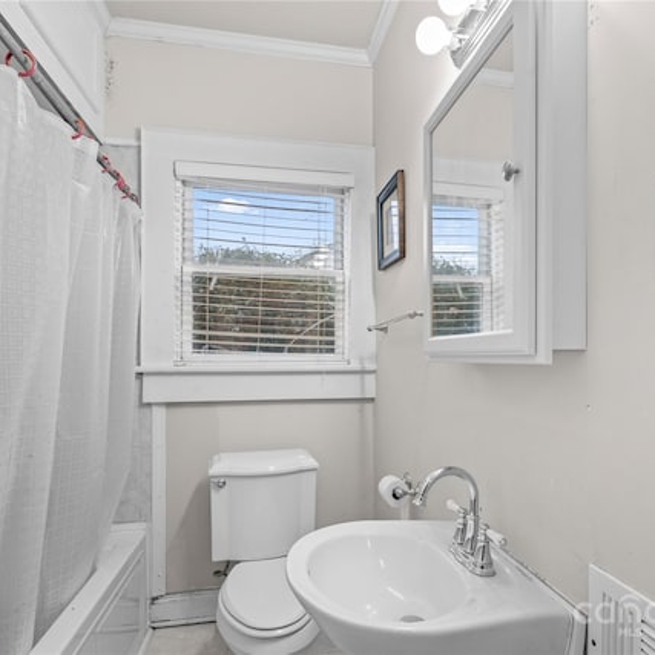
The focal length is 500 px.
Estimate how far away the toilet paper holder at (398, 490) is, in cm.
124.8
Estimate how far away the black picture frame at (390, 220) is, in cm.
185.6
